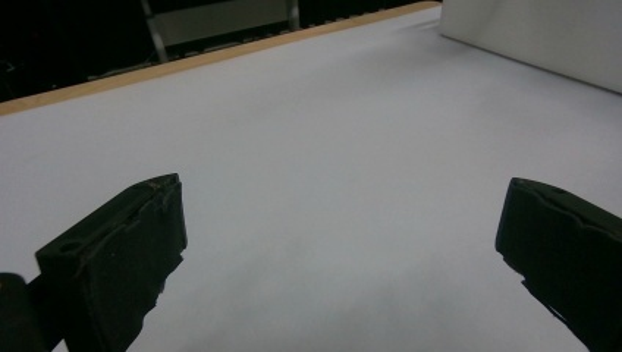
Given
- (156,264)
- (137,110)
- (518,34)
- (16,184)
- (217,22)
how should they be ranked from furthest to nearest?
1. (217,22)
2. (518,34)
3. (137,110)
4. (16,184)
5. (156,264)

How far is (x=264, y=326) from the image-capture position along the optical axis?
16.0cm

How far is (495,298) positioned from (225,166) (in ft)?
0.664

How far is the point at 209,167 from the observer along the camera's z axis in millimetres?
255

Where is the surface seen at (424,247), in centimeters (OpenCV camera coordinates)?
(6.9, 4.3, 19.3)

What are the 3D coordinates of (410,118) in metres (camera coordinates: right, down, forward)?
(0.094, -0.056, 0.302)

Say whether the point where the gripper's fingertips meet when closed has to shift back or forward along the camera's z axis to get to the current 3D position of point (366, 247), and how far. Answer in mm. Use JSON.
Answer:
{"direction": "forward", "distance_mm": 80}

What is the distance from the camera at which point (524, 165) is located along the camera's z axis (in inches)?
9.70

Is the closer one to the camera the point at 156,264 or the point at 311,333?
the point at 156,264

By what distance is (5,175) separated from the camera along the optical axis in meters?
0.256

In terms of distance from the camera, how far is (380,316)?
0.532 feet

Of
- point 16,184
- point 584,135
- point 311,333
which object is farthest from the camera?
point 584,135

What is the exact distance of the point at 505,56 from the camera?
40.1cm

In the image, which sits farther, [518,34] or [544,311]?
[518,34]

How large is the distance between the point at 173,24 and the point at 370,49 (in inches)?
57.03

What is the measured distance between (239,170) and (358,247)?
0.372 feet

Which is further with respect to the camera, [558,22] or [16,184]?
[558,22]

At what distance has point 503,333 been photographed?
0.505 ft

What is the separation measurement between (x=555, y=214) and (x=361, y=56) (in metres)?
0.383

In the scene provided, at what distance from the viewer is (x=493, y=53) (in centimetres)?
41.2

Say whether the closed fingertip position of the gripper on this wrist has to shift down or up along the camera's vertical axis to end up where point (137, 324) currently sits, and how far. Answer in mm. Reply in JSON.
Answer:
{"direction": "down", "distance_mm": 24}

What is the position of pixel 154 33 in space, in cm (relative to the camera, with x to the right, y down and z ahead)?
(-73.9, -68.0, 149.6)

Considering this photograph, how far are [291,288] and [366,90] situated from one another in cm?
24.2

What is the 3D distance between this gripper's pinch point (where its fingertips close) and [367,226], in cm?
10.0

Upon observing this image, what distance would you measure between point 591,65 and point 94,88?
1.913 ft

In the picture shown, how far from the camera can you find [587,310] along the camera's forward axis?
0.067 meters

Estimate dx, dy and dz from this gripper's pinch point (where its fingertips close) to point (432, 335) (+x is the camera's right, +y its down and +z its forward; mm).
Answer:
(49, 70, 41)
